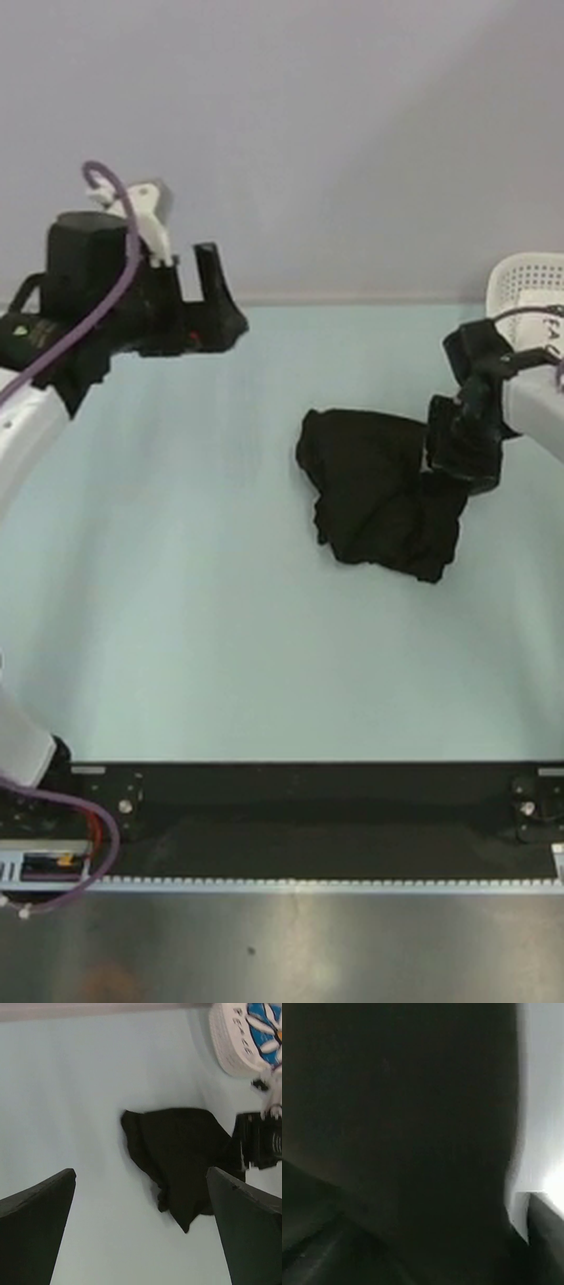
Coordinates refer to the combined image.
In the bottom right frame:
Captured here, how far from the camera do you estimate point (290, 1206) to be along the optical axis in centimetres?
15.6

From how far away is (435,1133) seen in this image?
0.130 m

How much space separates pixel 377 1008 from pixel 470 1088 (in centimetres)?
2.8

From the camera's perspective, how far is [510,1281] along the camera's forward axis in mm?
130

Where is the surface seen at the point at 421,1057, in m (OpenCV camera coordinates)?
(0.000, -0.020, 0.124)

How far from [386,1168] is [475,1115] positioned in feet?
0.086

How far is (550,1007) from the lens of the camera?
0.466 ft

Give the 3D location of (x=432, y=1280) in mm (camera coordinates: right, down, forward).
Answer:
(2, 34, 133)

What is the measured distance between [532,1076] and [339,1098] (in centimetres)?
5.9

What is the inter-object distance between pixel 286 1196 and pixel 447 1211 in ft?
0.168

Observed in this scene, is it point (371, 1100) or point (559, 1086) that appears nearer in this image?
point (371, 1100)

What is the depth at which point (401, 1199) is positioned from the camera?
0.134m

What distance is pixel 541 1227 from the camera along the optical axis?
0.115m

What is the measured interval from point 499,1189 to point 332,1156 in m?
0.044

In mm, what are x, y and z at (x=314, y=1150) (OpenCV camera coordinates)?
(-28, 2, 138)

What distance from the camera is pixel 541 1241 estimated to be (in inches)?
4.28

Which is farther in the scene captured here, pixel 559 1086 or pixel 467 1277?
pixel 559 1086

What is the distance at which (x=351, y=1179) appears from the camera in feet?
0.447

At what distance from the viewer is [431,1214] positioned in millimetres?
133

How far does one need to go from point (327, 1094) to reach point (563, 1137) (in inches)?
3.03
